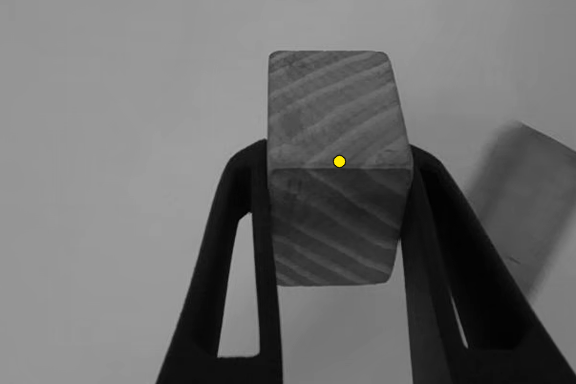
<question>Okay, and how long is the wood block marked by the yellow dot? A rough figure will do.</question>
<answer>Around 5 cm, longest side.</answer>
